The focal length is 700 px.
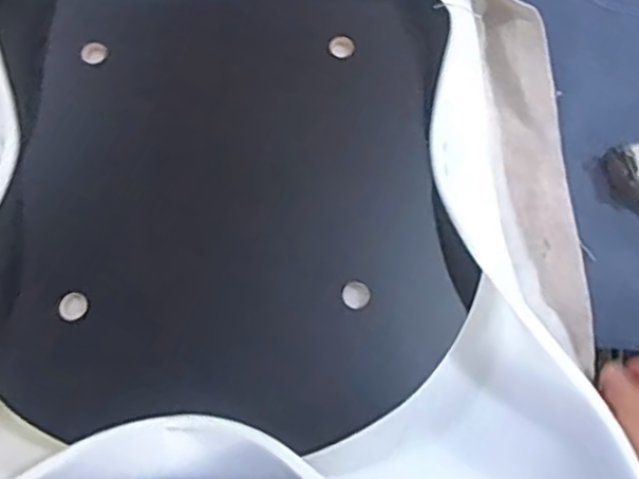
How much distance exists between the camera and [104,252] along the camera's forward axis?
1.868 feet

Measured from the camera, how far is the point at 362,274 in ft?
1.85

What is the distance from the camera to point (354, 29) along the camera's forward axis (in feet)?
1.97

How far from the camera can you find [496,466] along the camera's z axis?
53.3 cm

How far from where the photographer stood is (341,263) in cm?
57.0

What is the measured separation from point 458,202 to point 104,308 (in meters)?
0.29

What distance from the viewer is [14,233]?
55.1 centimetres

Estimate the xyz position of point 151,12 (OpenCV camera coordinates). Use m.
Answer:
(-0.151, -0.205, 0.602)

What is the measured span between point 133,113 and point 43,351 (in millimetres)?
206

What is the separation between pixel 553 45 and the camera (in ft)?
2.22

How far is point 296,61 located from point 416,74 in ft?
0.35

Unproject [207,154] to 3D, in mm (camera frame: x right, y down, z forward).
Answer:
(-97, -76, 599)

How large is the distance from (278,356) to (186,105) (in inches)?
8.99

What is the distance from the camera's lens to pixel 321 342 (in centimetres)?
55.8

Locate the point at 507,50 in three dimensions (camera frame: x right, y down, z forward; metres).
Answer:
(0.182, -0.185, 0.652)

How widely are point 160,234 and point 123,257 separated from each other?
1.36 inches

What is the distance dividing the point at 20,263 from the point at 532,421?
405mm

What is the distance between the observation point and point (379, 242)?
568 millimetres
